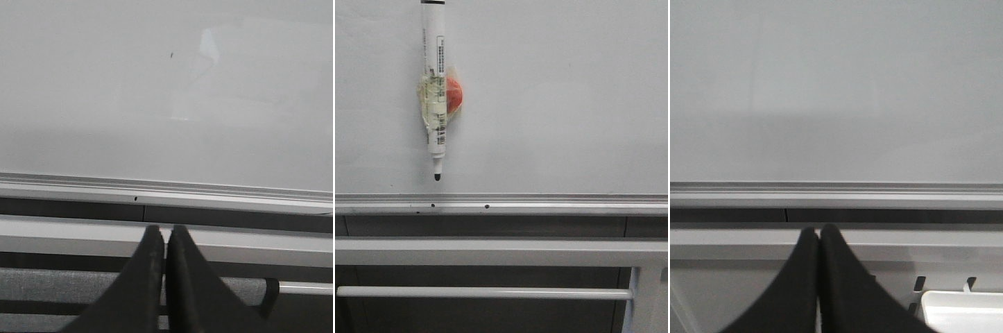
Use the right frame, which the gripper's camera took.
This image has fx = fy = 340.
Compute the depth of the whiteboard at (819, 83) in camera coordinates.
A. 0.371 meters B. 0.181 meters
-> B. 0.181 meters
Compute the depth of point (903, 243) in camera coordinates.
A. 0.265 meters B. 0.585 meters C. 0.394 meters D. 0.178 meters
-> A. 0.265 meters
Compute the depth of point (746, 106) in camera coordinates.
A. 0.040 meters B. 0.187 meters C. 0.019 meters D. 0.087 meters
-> B. 0.187 meters
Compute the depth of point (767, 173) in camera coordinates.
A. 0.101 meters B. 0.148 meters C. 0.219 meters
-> C. 0.219 meters
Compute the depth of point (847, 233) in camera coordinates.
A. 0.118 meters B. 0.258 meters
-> B. 0.258 meters
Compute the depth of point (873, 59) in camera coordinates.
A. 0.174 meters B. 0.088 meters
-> A. 0.174 meters
